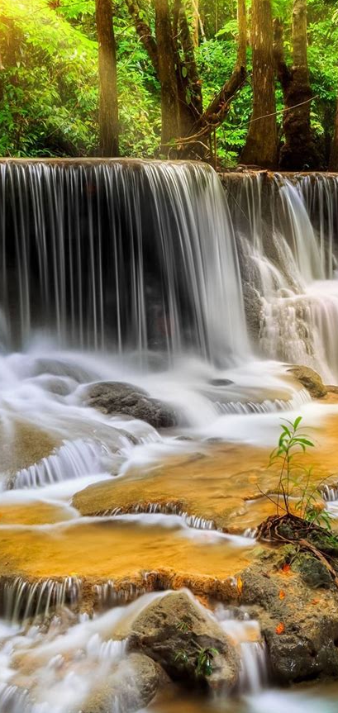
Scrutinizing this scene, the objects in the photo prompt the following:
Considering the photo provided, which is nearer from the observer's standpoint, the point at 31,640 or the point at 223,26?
the point at 31,640

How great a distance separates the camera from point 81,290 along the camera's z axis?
998cm

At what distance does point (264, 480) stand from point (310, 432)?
1.66m

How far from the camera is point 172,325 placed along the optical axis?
10.3 metres

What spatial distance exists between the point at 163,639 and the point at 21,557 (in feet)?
3.88

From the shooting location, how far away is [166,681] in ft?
12.0

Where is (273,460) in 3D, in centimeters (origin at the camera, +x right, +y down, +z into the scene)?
(81, 81, 593)

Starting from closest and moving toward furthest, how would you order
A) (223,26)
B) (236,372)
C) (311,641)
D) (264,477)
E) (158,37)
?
(311,641) → (264,477) → (236,372) → (158,37) → (223,26)

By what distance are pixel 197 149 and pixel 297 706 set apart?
1109 cm

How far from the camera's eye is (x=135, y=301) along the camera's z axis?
33.6 feet

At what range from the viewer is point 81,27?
59.2 feet

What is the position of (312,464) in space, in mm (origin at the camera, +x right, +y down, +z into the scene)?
(1093, 822, 5823)

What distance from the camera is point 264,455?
6297 mm

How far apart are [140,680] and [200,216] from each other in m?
7.91

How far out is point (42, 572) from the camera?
4242 mm

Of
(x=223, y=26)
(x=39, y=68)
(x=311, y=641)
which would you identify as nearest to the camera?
(x=311, y=641)

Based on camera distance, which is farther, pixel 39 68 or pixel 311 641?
pixel 39 68

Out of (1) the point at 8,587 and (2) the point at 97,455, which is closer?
(1) the point at 8,587

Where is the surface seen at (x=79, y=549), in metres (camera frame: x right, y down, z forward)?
(-0.54, 1.16, 4.62)

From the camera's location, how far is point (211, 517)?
482cm

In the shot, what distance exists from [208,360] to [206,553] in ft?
19.4

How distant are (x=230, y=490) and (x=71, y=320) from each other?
16.4 feet

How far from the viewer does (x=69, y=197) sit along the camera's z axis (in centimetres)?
969
